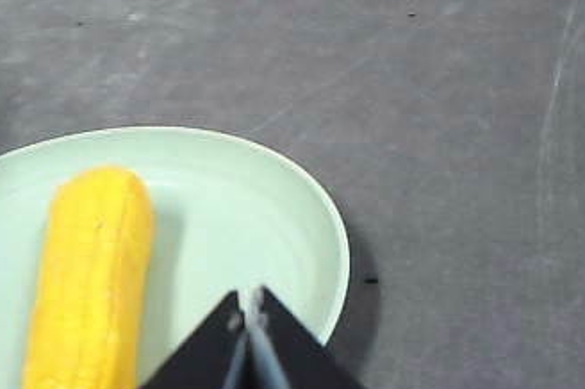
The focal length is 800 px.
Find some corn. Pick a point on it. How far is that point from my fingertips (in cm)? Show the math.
Where the fingertips would meet: pixel (249, 309), depth ≈ 13.4 cm
Corn: pixel (79, 372), depth ≈ 24.4 cm
Ahead = object depth - fingertip depth = 24.4 - 13.4 = 11.0 cm
Right of the fingertips ≈ -5.1 cm
Down from the fingertips ≈ 4.0 cm
Straight-line distance = √(ahead² + right² + down²) = √(11.0² + (-5.1)² + 4.0²) = 12.8 cm
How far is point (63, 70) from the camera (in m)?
0.504
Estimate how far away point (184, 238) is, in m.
0.342
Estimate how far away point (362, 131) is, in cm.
40.5
